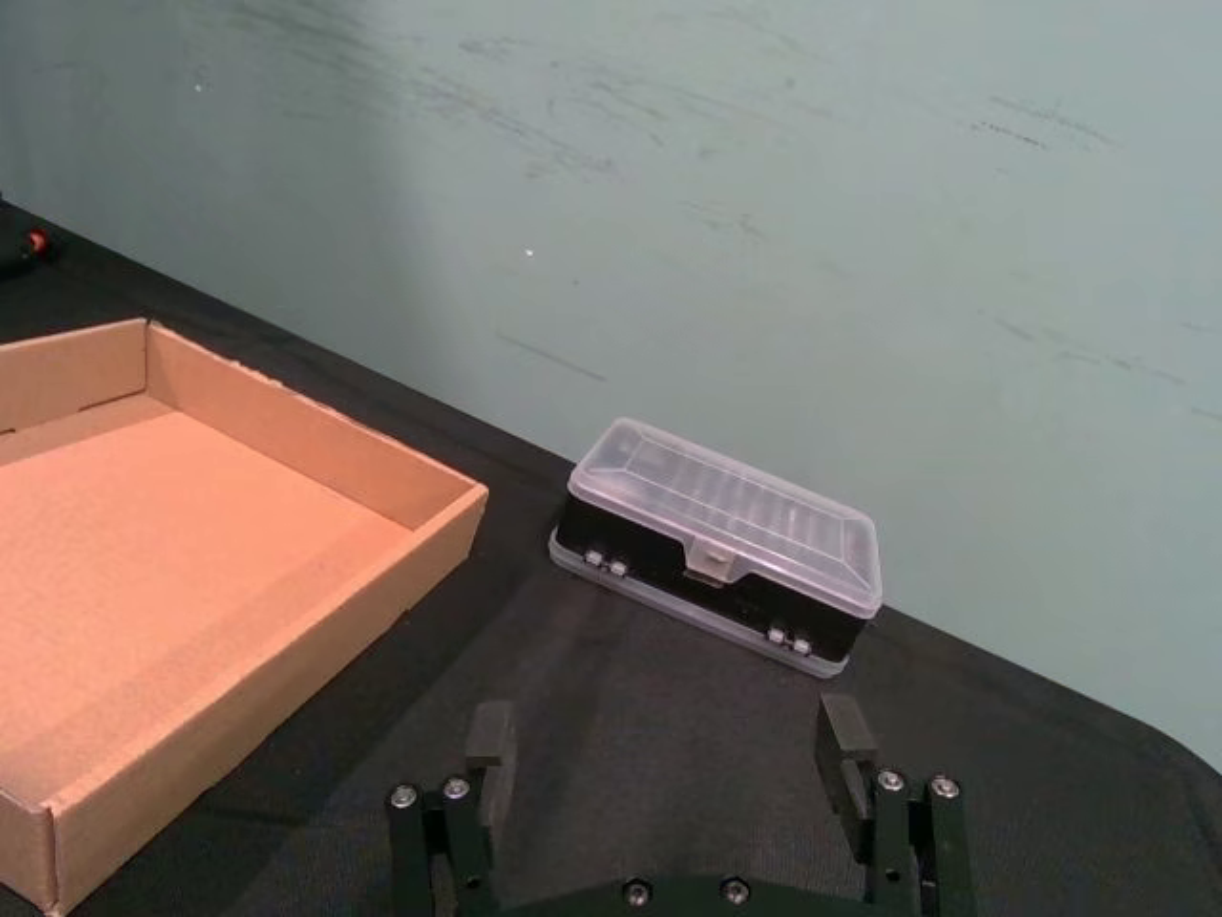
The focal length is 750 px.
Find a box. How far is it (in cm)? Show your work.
Pixel: (753, 558)
Edge pixels: (570, 483), (877, 610)
Apparent size = √((877 − 570)² + (610 − 483)²) = 332 px
Real size ≈ 15.2 cm
Depth = focal length × real size / apparent size = 750 × 15.2 / 332 = 34.3 cm
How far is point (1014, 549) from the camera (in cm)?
65.6
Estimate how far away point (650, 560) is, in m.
0.361
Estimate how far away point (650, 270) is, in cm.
68.3
